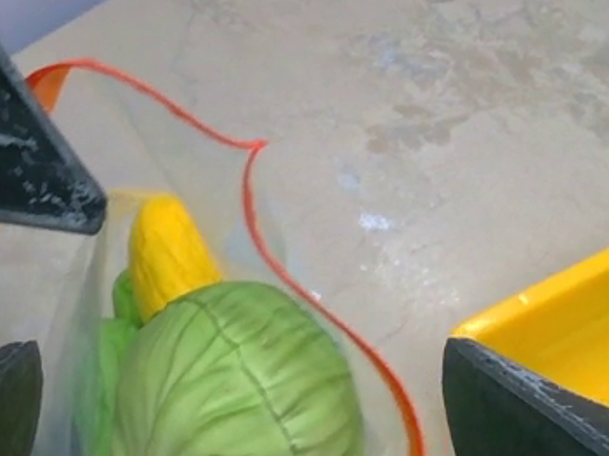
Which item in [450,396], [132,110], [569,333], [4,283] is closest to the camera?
[450,396]

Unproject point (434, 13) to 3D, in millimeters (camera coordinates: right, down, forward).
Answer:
(102, -172, 596)

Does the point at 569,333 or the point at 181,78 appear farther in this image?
the point at 181,78

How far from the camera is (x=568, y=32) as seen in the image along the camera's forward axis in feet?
1.880

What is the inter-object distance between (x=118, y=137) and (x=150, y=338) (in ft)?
1.023

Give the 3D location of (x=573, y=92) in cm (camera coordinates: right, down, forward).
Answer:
(18.9, -9.7, 54.2)

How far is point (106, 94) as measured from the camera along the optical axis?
581 millimetres

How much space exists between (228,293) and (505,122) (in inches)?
12.65

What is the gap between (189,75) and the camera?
1.916ft

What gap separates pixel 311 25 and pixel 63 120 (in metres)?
0.212

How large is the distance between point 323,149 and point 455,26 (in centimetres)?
15.4

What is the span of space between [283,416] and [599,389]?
0.799ft

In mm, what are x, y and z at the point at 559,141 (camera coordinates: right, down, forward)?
(172, -60, 521)

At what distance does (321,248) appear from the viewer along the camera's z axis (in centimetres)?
49.4

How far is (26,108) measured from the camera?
0.214m

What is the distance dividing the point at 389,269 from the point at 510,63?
0.195m

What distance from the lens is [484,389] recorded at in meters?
0.126

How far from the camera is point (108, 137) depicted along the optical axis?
1.831 feet

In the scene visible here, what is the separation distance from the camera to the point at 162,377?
26.4 centimetres

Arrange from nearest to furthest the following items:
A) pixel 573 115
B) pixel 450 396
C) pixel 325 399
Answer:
pixel 450 396 < pixel 325 399 < pixel 573 115

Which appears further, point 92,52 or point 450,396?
point 92,52

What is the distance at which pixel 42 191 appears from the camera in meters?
0.221

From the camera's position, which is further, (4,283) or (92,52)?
(92,52)
